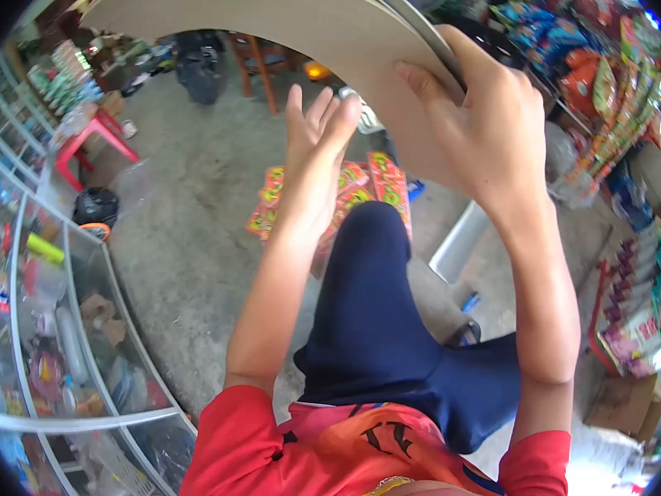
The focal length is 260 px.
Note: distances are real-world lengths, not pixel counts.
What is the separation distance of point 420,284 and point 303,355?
53.5 centimetres

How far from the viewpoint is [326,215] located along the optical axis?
246 millimetres

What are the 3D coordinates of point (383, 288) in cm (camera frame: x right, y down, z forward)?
(8.6, 6.5, 40.7)

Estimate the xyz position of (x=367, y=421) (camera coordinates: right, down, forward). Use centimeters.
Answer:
(5.7, 27.6, 33.3)

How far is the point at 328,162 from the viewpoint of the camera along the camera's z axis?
19.1 centimetres

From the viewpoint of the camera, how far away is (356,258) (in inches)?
16.51

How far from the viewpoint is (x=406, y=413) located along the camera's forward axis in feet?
1.170

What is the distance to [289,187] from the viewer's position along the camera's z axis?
0.693ft

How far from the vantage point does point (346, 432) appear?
1.035 ft

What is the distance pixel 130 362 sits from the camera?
2.048 ft

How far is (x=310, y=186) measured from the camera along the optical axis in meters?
0.201

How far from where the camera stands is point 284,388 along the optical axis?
0.754 meters

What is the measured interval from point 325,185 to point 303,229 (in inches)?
1.79

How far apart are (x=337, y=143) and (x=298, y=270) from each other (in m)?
0.137

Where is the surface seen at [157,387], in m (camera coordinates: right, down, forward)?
(-0.609, 0.487, 0.637)
